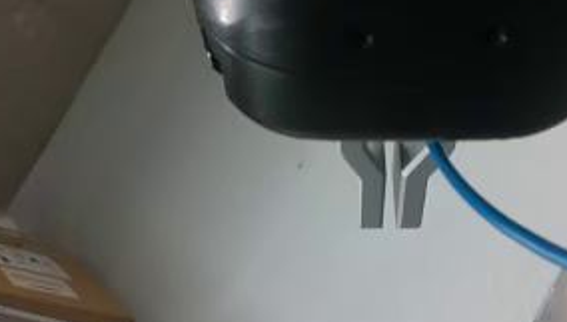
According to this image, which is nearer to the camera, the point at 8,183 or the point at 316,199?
the point at 316,199

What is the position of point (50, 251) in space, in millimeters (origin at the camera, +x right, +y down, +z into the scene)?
(-615, 241, 1678)

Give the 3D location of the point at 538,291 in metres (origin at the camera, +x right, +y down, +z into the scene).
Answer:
(0.397, 0.202, 0.908)

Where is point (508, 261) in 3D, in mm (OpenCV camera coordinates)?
(368, 163, 961)

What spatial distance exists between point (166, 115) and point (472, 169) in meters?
1.032

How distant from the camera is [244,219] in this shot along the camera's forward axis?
4.651ft

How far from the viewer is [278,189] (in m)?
1.390

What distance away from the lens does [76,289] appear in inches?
57.28

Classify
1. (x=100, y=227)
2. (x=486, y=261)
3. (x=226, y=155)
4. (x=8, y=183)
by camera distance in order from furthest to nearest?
1. (x=8, y=183)
2. (x=100, y=227)
3. (x=226, y=155)
4. (x=486, y=261)

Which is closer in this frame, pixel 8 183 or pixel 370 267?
pixel 370 267

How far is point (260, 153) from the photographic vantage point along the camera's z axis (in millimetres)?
1487

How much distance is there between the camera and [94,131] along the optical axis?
6.726ft

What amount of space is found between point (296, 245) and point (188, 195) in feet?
1.372

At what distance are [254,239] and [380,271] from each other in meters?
0.353

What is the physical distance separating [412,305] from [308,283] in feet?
0.811

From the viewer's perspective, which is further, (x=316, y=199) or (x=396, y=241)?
(x=316, y=199)

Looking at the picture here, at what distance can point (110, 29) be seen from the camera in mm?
2278

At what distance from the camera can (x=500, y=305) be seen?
94.0 centimetres

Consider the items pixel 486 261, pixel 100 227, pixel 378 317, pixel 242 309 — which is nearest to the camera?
pixel 486 261

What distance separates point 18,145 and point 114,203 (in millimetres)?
612

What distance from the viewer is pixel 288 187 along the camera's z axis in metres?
1.375

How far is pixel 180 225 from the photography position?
61.19 inches

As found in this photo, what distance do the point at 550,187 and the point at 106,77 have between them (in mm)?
1627
